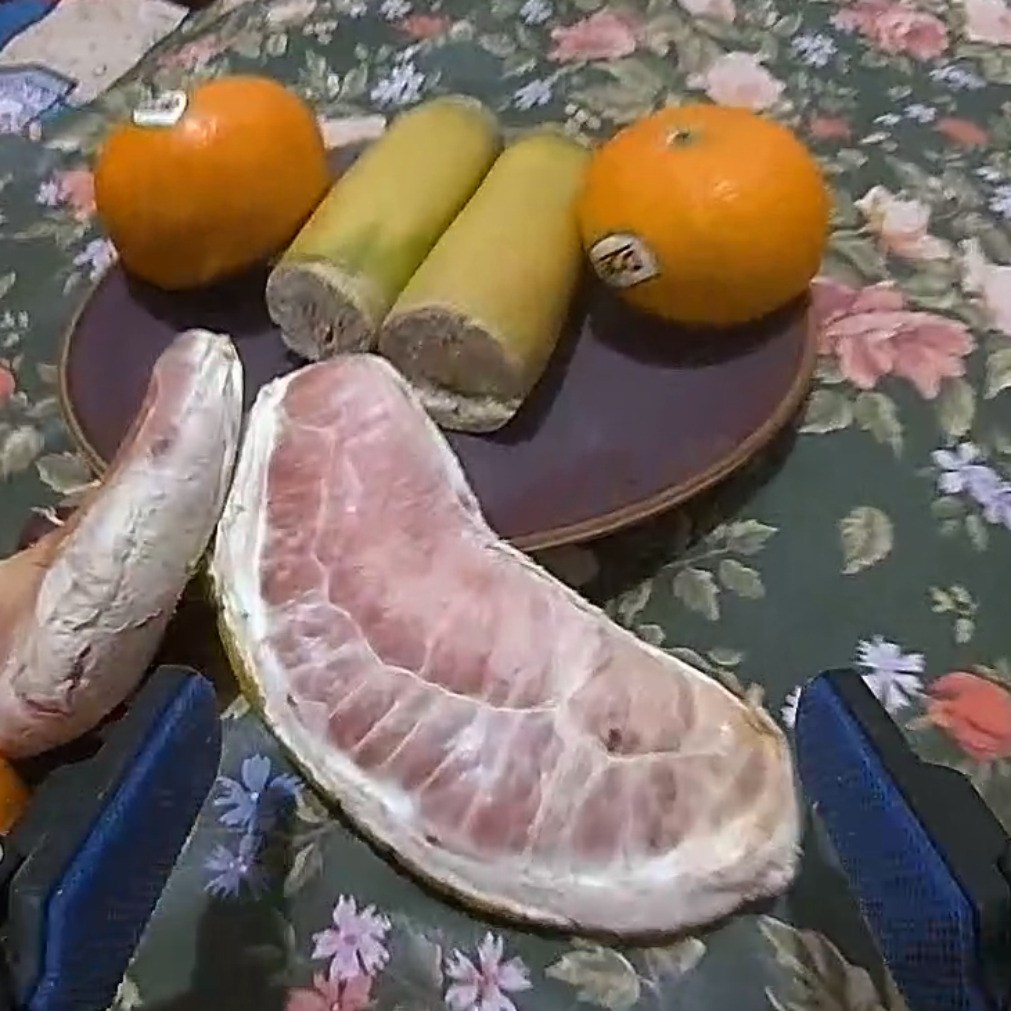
The camera defines the axes x right, y down, z forward. What's the position of the slice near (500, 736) relative to it in cm?
=> (0.0, 3.9, 12.0)
